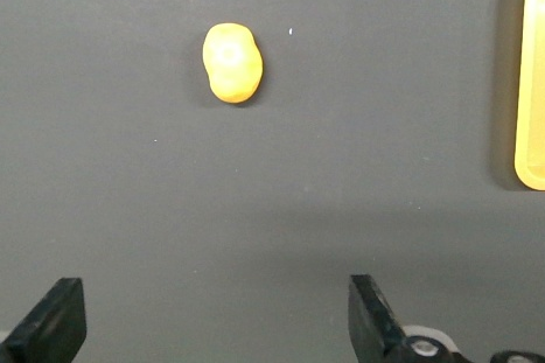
gripper opening for the lumpy yellow-tan potato at (x=233, y=62) ... 2.6 in
